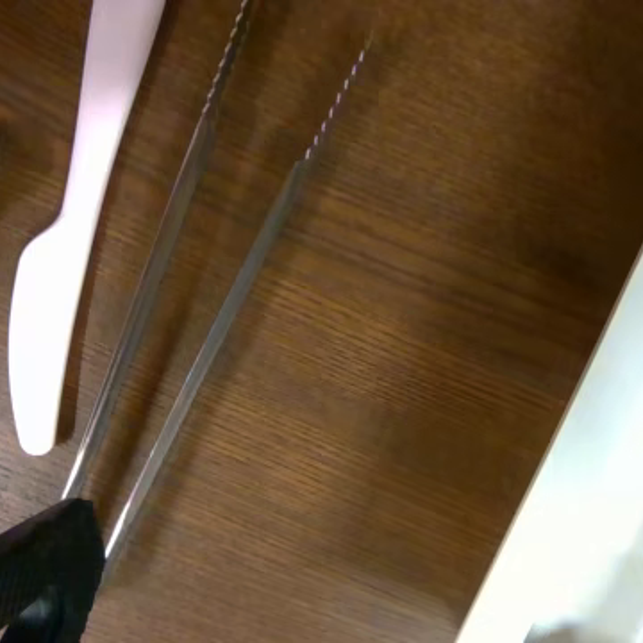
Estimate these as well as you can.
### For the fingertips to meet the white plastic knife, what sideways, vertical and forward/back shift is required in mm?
left: 86 mm, up: 72 mm and forward: 140 mm

